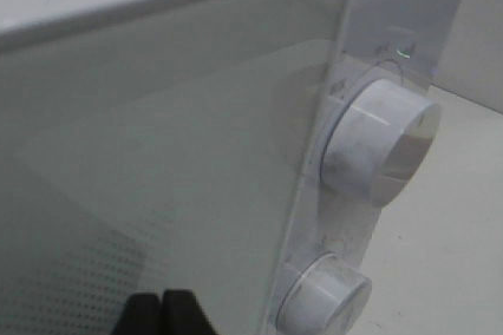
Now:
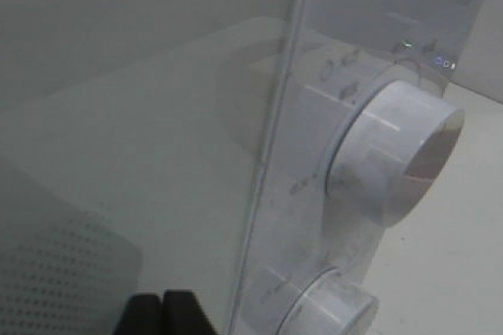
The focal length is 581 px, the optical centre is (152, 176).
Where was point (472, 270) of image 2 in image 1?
[467, 267]
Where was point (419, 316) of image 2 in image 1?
[416, 310]
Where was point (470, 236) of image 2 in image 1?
[465, 236]
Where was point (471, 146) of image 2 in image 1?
[467, 152]
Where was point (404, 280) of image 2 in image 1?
[401, 276]
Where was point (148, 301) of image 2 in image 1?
on the gripper
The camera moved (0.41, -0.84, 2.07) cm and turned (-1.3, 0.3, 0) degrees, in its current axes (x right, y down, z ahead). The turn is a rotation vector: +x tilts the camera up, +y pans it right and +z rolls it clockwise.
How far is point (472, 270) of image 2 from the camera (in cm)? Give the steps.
Match in image 1: (467, 267)
Lens distortion: small
Corrected for the turn = (467, 267) rotated by (1.3, -0.3, 0) degrees = (462, 253)
Shift in y = 253 − 270 = -17 px
Pixels from centre = 253 − 176 = 77 px
Depth = (focal length × move down − pixels from centre × move ahead) / shift = (581 × (-0.84) − 77 × 2.07) / (-17) = (-488.04 − 159.39) / (-17) = -647.43 / (-17) = 38.1 cm
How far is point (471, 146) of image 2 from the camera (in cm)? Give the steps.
Match in image 1: (467, 152)
Lens distortion: small
Corrected for the turn = (467, 152) rotated by (1.3, -0.3, 0) degrees = (463, 139)
Shift in x = 463 − 471 = -8 px, too small to triangulate
Depth ≈ 49.7 cm
